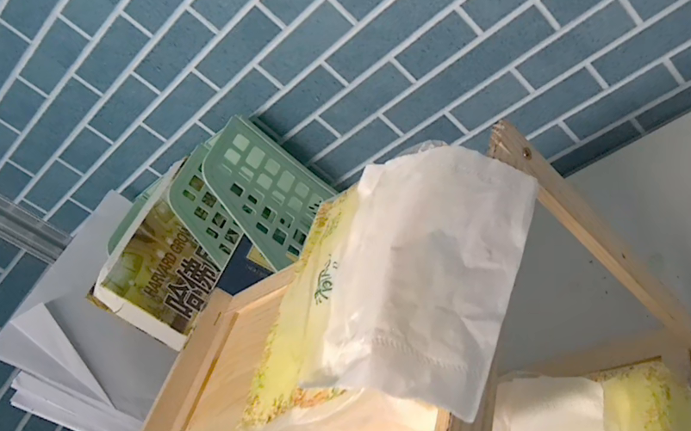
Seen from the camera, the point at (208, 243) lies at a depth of 0.69 m.
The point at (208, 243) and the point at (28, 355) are 0.23 m apart.
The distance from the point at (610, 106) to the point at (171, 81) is 0.48 m.
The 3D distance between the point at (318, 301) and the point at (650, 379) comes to 0.20 m.
